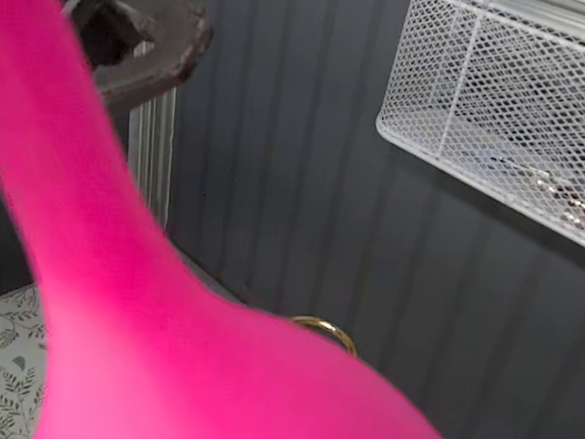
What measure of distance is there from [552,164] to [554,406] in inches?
10.39

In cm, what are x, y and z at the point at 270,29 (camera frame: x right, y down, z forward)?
(-2.7, -20.6, 69.8)

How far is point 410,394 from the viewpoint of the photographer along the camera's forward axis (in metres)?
0.695

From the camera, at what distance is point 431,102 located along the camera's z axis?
43.0cm

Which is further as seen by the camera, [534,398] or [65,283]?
[534,398]

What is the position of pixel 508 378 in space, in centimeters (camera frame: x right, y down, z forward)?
(21.0, 14.5, 60.1)

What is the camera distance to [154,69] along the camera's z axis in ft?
0.438

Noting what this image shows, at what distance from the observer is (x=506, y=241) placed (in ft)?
1.850

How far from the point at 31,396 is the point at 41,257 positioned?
2.228 feet

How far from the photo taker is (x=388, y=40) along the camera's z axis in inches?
23.38

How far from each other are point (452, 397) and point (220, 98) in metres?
0.442

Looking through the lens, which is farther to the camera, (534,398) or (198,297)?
(534,398)

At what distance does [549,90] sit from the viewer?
0.394 metres

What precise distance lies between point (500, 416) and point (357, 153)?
0.291 metres

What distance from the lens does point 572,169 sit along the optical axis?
409 mm

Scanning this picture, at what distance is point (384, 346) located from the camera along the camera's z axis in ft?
2.314

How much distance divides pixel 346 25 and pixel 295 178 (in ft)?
0.613

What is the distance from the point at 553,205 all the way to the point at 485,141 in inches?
2.35

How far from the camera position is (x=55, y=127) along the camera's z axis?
0.044 m

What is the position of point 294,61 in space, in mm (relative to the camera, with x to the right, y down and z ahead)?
(0, -168, 687)
